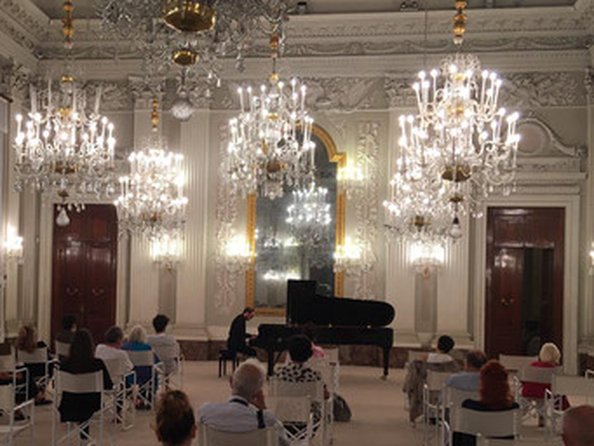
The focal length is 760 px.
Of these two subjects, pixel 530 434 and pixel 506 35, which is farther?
pixel 506 35

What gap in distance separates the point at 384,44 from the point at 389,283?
4.43 metres

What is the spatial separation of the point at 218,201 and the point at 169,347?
582cm

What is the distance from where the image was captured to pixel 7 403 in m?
5.03

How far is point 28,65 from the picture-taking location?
575 inches

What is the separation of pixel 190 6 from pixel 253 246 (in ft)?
30.0

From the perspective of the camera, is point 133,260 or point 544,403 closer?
point 544,403

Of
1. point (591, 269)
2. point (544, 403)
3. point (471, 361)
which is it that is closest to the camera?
point (471, 361)

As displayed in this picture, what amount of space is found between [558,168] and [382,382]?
534cm

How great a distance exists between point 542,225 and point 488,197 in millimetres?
1121

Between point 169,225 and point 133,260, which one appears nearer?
point 169,225

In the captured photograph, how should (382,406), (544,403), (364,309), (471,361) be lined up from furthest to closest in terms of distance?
1. (364,309)
2. (382,406)
3. (544,403)
4. (471,361)

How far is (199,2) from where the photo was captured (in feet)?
18.8

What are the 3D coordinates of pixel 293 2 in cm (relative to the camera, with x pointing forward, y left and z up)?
(1452, 9, 407)

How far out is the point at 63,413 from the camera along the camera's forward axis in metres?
6.28

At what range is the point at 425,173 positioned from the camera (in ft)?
32.9

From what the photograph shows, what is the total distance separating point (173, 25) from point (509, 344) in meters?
10.7

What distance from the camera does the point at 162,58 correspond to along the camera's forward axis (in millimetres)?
6862

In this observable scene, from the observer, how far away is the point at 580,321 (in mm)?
14276

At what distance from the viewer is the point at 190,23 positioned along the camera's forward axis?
5.77m

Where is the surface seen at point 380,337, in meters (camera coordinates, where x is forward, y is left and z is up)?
(11.46, -1.23, -1.71)

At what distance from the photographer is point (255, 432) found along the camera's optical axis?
12.7 feet

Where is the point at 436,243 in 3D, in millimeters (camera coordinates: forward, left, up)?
(14149, -2494, -379)
